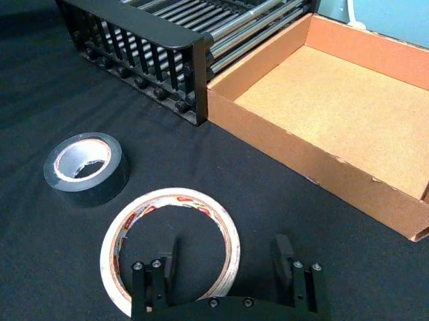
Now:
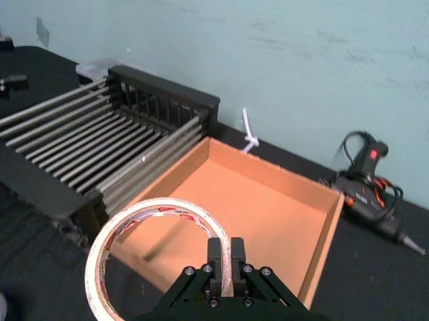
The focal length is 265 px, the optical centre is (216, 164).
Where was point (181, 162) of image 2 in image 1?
[283, 33]
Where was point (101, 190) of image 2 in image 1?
[212, 34]
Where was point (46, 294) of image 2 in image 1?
[151, 150]
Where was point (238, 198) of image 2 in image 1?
[346, 81]
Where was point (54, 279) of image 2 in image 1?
[156, 139]
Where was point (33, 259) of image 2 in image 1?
[132, 121]
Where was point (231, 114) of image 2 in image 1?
out of view
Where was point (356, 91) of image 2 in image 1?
out of view
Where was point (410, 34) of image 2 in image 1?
out of view
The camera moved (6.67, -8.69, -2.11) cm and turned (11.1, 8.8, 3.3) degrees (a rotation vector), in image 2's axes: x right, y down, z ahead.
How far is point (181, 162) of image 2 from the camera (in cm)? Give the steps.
In image 1: (283, 33)
Lens distortion: small
Without the rotation = (283, 33) rotated by (-11.1, -8.8, -3.3) degrees = (232, 92)
Disparity in y = 92 - 162 = -70 px
Pixels from centre = 92 - 164 = -72 px
Depth = (focal length · move down - pixels from centre · move ahead) / disparity = (265 · (-8.69) - (-72) · (-2.11)) / (-70) = (-2302.85 - 151.92) / (-70) = -2454.77 / (-70) = 35.1 cm
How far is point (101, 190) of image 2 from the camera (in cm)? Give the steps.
In image 1: (212, 34)
Lens distortion: small
Without the rotation = (212, 34) rotated by (-11.1, -8.8, -3.3) degrees = (167, 93)
Disparity in y = 93 - 190 = -97 px
Pixels from centre = 93 - 164 = -71 px
Depth = (focal length · move down - pixels from centre · move ahead) / disparity = (265 · (-8.69) - (-71) · (-2.11)) / (-97) = (-2302.85 - 149.81) / (-97) = -2452.66 / (-97) = 25.3 cm
